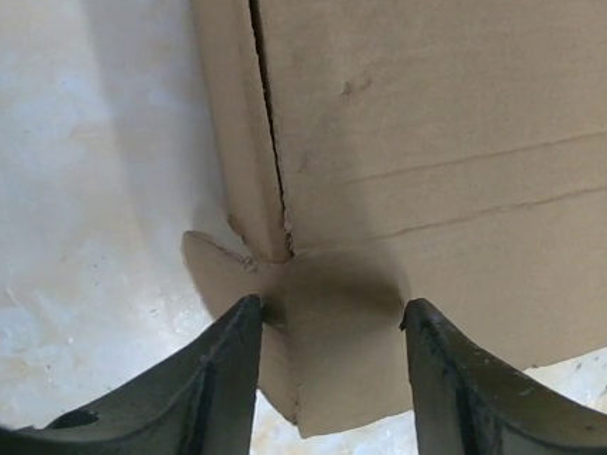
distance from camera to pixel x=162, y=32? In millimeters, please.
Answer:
175 mm
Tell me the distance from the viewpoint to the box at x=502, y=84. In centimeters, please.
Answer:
14.6 cm
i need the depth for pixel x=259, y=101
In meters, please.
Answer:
0.127 m
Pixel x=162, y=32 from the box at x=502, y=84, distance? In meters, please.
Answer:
0.103 m
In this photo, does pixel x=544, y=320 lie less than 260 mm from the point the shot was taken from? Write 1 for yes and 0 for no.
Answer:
1
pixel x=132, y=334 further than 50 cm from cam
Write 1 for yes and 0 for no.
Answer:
0
